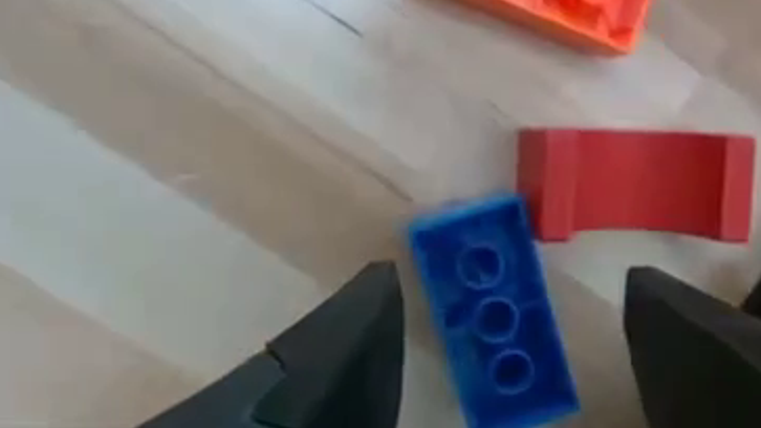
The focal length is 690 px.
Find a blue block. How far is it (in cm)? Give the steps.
Pixel: (495, 345)
Endpoints: (439, 334), (548, 302)
Size in pixels = √((548 − 439)² + (334 − 302)²) = 114 px
Physical size ≈ 3.2 cm
Depth = focal length × physical size ÷ size in pixels = 690 × 3.2 ÷ 114 = 19.4 cm
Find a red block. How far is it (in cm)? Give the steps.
Pixel: (636, 187)
Endpoints: (516, 185), (753, 185)
Size in pixels = 753 − 516 = 237 px
Physical size ≈ 6.6 cm
Depth = focal length × physical size ÷ size in pixels = 690 × 6.6 ÷ 237 = 19.2 cm
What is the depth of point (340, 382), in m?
0.071
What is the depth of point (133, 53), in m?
0.191
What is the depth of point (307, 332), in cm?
8.1
